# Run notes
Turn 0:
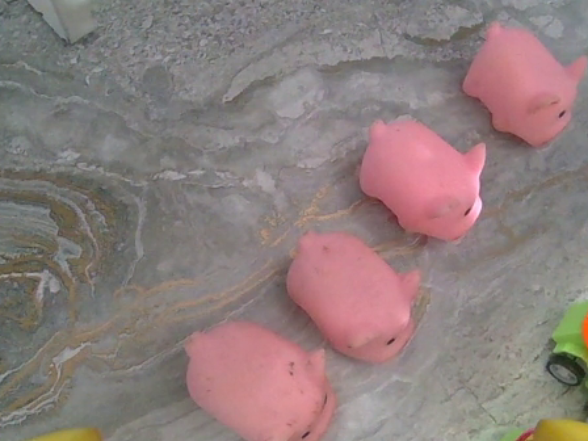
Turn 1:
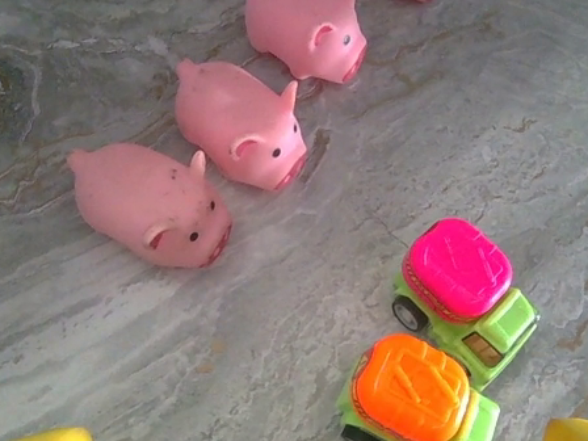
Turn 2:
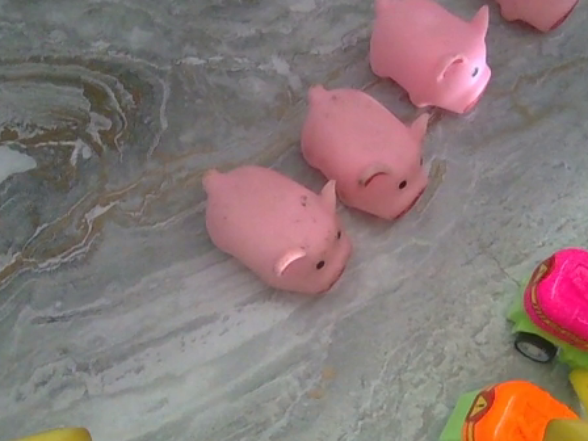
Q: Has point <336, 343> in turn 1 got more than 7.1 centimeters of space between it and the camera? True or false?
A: true
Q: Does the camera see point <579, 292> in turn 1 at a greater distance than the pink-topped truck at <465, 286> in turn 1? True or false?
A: true
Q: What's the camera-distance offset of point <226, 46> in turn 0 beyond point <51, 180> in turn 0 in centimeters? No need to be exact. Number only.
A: 3
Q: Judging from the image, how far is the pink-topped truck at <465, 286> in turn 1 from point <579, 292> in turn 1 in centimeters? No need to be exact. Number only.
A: 7
